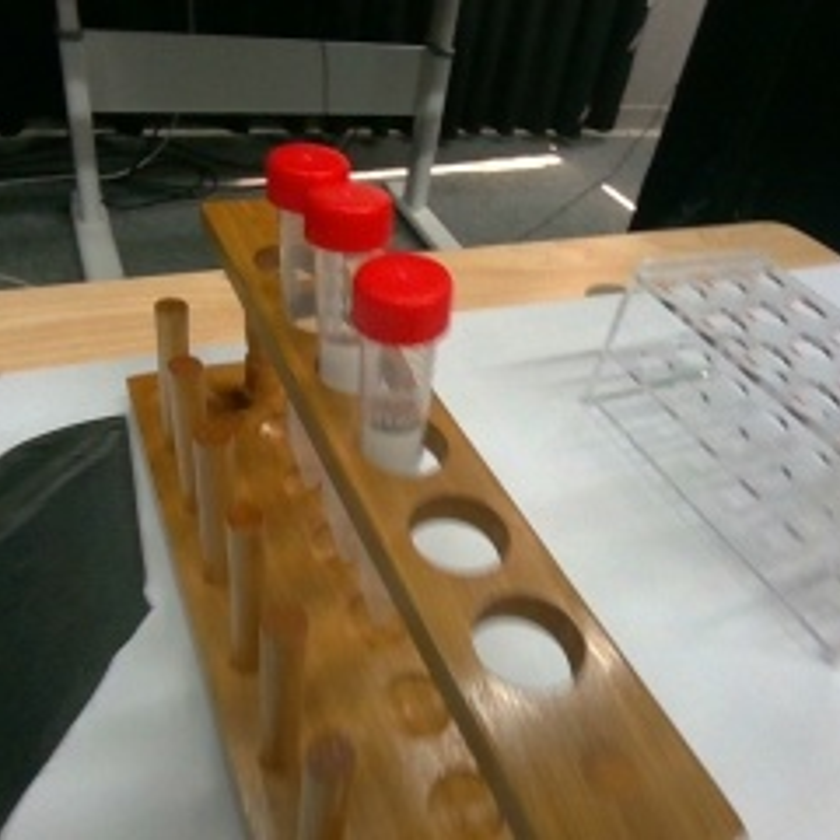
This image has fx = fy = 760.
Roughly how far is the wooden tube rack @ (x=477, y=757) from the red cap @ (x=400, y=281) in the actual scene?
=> approx. 9.2cm
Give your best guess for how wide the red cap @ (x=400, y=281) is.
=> approx. 1.9cm
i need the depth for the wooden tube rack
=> approx. 13.5cm
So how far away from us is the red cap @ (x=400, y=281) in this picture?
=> approx. 15.5cm
